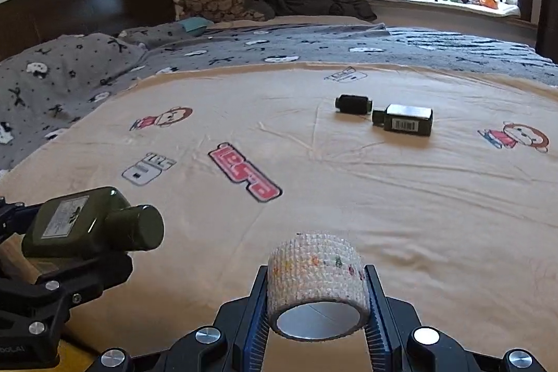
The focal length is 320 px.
Prompt: The white gauze tape roll is how far from the camera?
Response: It's about 9 centimeters away.

Prompt: Would the white gauze tape roll go between two walls 1 centimeter apart?
Response: no

